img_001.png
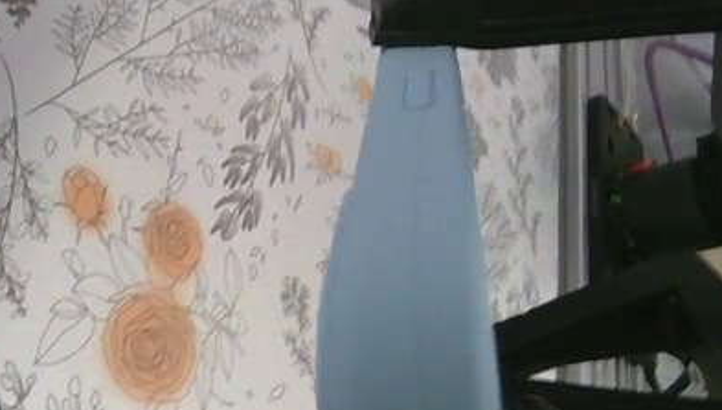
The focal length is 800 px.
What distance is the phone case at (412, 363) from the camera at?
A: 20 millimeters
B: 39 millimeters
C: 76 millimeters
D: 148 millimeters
C
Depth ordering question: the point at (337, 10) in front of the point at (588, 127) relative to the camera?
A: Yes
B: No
A
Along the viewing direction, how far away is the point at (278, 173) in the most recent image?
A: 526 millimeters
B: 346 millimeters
B
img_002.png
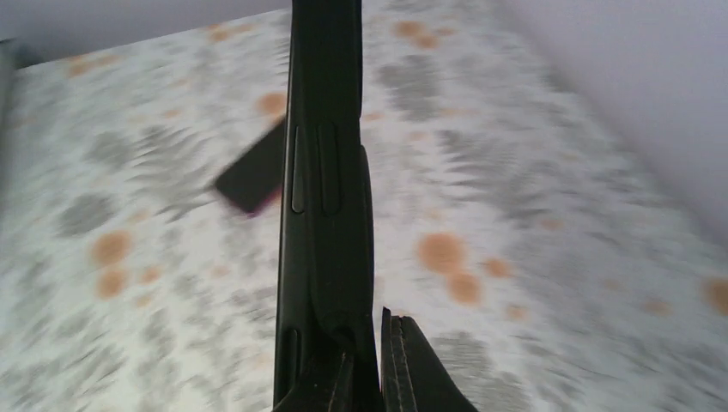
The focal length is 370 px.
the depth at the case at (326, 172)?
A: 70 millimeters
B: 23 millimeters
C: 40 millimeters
A
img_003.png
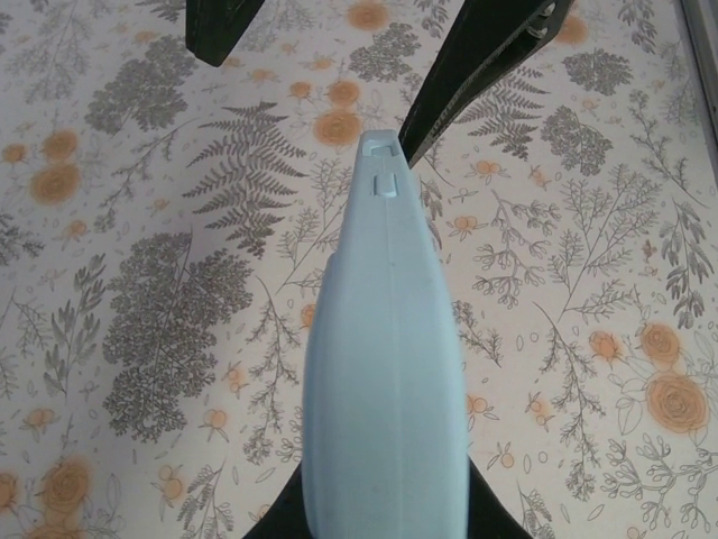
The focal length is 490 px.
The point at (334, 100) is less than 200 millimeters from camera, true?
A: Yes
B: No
B
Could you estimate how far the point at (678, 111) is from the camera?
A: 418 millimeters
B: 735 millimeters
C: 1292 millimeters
A
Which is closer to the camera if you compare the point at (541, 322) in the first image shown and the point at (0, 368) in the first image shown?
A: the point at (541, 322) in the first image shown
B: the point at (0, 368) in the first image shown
A
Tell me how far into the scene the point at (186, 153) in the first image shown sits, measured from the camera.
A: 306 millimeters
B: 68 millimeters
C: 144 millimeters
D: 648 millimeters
A
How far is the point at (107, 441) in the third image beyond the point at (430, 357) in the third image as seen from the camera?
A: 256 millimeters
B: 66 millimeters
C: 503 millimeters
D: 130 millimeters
A
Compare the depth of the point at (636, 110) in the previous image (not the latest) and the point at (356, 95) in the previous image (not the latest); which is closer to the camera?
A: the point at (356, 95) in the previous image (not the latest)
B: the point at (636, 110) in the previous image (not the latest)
A
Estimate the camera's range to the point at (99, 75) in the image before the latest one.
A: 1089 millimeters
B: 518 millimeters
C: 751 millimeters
B
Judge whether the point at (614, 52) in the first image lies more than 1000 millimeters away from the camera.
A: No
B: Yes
A
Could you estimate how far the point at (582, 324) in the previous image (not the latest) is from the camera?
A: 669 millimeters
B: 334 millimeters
B
